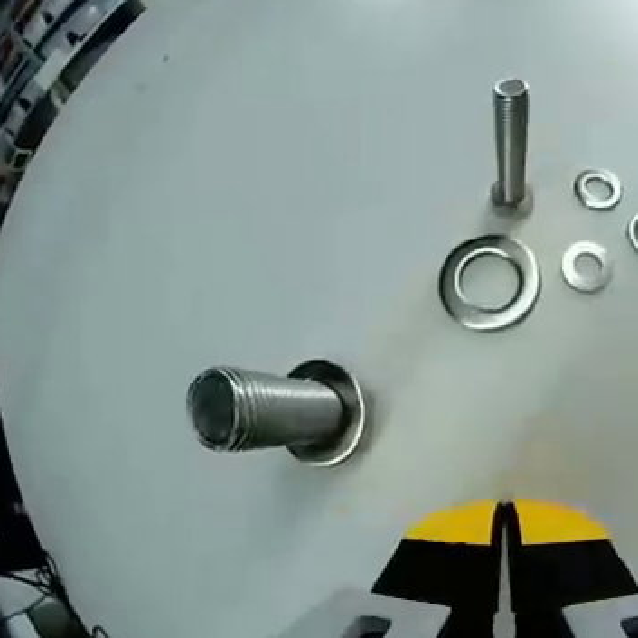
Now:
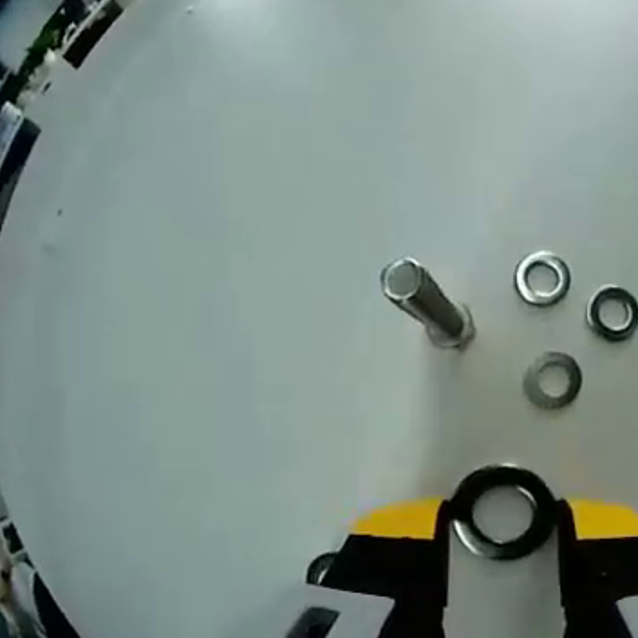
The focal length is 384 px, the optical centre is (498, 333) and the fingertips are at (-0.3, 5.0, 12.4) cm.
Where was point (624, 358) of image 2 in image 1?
out of view
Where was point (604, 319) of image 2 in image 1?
out of view
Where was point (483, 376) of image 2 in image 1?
[526, 244]
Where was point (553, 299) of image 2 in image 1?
[603, 207]
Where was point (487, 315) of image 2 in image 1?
[545, 199]
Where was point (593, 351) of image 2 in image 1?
[626, 257]
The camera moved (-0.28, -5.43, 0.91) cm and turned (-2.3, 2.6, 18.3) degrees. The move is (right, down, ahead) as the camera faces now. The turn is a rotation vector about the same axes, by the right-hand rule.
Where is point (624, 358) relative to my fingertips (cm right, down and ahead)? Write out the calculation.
In image 1: out of view, so can't triangulate
Depth by eye ≈ 13.1 cm
Right of the camera ≈ 4.5 cm
Down from the camera ≈ 0.9 cm
From the fingertips = (right, down, depth) − fingertips = (4.5, 0.9, 13.1) − (-0.3, 5.0, 12.4) = (4.8, -4.1, 0.7) cm
Would the fingertips close on that exact spot? no
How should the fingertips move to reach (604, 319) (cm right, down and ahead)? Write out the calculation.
In image 1: out of view, so can't triangulate
Depth by eye ≈ 13.3 cm
Right of the camera = (x − centre x) × depth / focal length = (604 − 498) × 13.3 / 384 = 3.7 cm
Down from the camera = (y − centre y) × depth / focal length = (319 − 333) × 13.3 / 384 = -0.5 cm
From the fingertips = (right, down, depth) − fingertips = (3.7, -0.5, 13.3) − (-0.3, 5.0, 12.4) = (4.0, -5.5, 0.9) cm
Would the fingertips close on that exact spot? no
